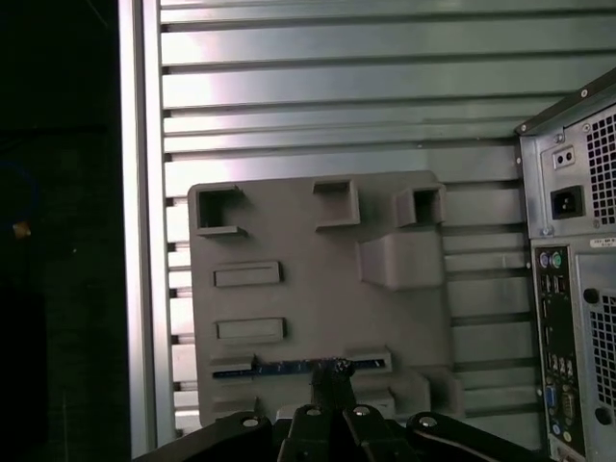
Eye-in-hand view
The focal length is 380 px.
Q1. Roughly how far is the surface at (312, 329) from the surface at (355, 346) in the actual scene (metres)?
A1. Around 0.039 m, point to point.

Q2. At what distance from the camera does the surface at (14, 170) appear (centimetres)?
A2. Estimated at 113.0 cm.

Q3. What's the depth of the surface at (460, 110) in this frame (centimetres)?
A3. I'd estimate 34.3 cm.

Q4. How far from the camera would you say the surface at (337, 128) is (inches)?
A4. That's 13.4 in.

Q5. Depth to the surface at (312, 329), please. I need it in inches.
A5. Roughly 12.7 in from the viewpoint.

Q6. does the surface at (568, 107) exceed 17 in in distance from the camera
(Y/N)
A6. N

